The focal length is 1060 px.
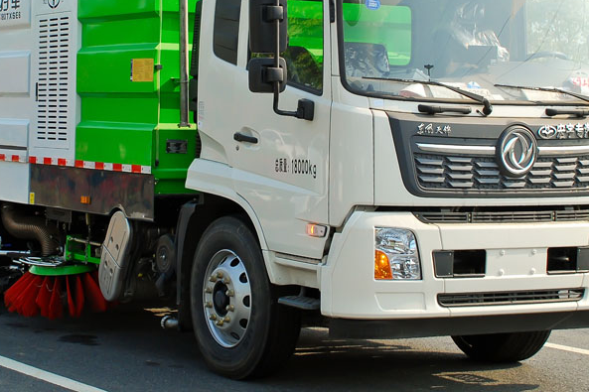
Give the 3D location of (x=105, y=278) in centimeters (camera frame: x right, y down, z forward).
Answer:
(-142, 62, 796)

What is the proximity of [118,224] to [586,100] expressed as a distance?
3.43 metres

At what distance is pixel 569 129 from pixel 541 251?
2.43ft

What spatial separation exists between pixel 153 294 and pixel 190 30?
1960mm

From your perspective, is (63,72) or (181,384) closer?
(181,384)

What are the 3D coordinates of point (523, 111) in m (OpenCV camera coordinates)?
(1.34, -0.49, 6.20)

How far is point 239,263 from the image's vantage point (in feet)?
22.1

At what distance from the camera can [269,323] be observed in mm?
6447

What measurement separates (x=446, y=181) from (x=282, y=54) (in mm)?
1238

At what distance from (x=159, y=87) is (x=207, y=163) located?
767 mm

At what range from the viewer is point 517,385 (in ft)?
22.5

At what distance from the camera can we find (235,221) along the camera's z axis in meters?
6.78

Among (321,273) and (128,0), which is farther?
(128,0)

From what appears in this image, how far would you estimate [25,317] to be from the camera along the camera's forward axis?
9.12 meters

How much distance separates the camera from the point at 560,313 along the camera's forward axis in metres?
6.42

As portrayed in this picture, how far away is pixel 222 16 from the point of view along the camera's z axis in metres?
7.00

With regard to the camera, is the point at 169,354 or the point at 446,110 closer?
the point at 446,110

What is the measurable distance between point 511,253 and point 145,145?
9.05ft

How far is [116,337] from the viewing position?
820cm

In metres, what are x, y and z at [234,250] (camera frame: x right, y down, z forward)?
(-0.38, 0.34, 6.73)

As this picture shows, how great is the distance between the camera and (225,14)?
22.9 feet
